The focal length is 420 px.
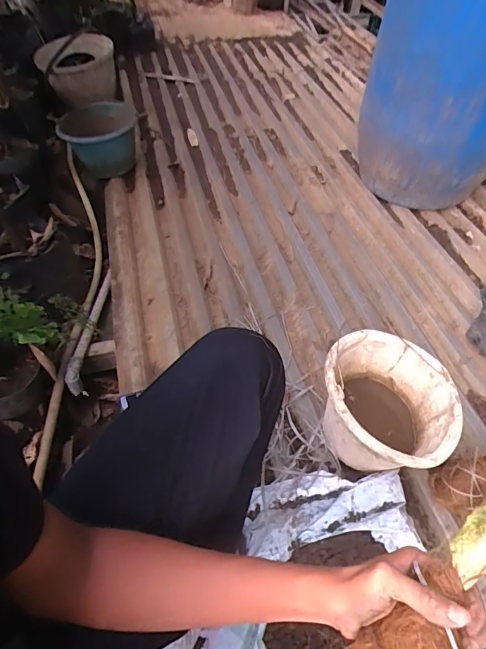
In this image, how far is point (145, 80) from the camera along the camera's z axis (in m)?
1.86

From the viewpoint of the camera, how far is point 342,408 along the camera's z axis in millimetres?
675

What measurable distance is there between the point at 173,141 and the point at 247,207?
0.45 metres

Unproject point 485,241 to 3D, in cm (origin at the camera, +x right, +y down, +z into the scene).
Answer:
(74.1, -25.3, 128.5)

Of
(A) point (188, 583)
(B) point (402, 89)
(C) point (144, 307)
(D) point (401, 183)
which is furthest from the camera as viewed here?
(D) point (401, 183)

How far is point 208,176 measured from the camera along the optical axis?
1.40 meters

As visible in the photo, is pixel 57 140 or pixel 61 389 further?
pixel 57 140

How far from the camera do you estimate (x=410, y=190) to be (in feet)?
4.27

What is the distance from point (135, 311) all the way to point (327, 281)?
499mm

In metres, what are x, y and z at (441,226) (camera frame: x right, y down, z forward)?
(0.619, -0.305, 1.315)

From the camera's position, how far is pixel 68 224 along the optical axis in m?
1.28

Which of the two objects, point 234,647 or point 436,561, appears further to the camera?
point 234,647

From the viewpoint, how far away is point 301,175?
1427mm

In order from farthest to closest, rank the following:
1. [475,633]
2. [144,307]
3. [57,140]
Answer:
[57,140] > [144,307] > [475,633]

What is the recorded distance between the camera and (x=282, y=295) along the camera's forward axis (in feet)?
3.59

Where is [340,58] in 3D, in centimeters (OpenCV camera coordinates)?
(51.1, -139.3, 220.4)

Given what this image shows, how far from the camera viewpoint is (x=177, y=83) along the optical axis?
1743 mm

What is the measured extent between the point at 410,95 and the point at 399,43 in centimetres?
13.0

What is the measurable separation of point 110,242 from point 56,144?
1.738 feet

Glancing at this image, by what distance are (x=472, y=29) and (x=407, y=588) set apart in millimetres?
1170

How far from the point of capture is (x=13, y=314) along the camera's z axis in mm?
802

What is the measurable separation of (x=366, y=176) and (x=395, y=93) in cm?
24.6
